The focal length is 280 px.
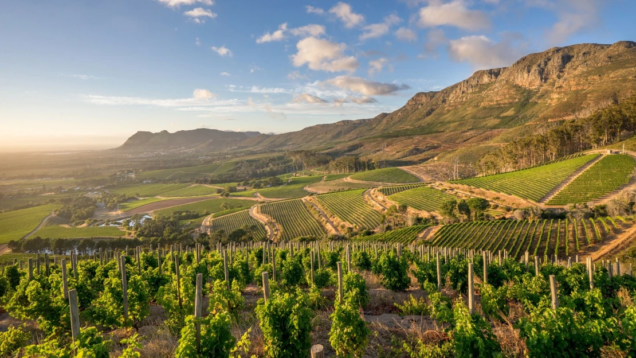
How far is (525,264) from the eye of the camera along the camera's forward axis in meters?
20.4

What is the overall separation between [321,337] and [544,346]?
5.19 metres

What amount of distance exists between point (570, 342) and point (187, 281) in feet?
36.1

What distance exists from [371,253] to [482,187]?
56853mm

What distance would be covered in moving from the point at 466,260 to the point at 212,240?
60.3m

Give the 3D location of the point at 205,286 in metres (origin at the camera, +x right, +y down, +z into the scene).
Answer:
(-5.88, 5.64, 14.49)

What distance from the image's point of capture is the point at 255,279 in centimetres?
1711

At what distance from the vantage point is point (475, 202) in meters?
57.8

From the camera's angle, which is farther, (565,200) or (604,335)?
(565,200)

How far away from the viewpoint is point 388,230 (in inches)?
2323

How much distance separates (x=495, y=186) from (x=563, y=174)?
44.0ft

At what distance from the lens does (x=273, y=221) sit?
79375 millimetres

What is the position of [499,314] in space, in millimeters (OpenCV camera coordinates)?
(6173, 4593, 9398)

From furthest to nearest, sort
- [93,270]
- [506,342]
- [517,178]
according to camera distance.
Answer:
[517,178] > [93,270] > [506,342]

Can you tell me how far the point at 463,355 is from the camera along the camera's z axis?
18.6 feet

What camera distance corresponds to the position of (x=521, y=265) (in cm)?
1870

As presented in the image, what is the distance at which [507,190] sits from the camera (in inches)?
2464

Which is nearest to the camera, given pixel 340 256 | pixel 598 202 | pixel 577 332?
pixel 577 332

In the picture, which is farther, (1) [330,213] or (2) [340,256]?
(1) [330,213]

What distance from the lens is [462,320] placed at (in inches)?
233

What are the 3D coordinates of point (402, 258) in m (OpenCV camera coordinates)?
(5.05, 4.74, 16.50)

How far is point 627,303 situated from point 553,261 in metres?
26.2

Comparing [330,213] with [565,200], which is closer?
[565,200]
